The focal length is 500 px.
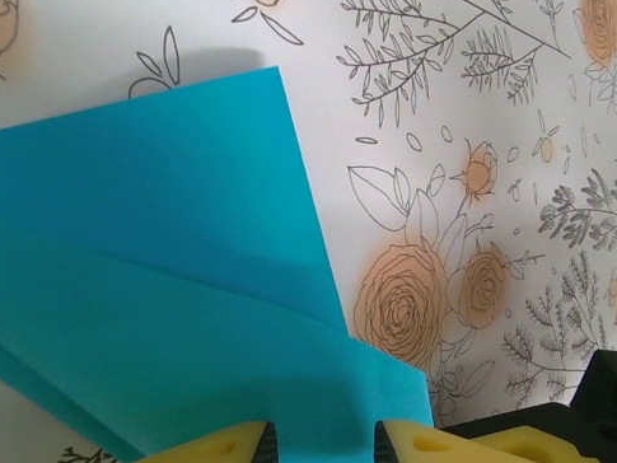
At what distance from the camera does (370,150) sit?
129 mm

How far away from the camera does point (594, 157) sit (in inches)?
8.66

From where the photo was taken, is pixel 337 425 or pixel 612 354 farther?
pixel 612 354

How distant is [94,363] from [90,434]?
0.02 metres

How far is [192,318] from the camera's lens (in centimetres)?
8.3

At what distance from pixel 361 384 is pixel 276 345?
0.074ft

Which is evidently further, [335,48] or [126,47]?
[335,48]

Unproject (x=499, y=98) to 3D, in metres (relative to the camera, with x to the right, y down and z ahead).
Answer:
(0.064, -0.045, 0.168)

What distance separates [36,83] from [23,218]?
22 millimetres

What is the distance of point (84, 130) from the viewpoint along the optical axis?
81 mm

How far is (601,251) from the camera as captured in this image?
0.753 ft

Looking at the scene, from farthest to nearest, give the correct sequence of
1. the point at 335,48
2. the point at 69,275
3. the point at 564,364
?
the point at 564,364 > the point at 335,48 > the point at 69,275

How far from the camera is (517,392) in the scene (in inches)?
7.24

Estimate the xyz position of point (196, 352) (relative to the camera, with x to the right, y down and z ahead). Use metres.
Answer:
(-0.019, 0.021, 0.084)

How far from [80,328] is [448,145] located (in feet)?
0.38

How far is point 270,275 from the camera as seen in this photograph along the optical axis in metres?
0.10

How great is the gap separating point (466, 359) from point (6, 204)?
0.14 m

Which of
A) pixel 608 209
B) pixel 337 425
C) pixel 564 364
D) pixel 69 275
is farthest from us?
pixel 608 209

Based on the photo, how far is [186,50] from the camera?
96 mm

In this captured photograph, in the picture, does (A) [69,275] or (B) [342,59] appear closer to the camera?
(A) [69,275]

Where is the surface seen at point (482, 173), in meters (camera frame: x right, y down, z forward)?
(0.057, -0.019, 0.163)

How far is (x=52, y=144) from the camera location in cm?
7.8

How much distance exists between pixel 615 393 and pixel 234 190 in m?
0.12
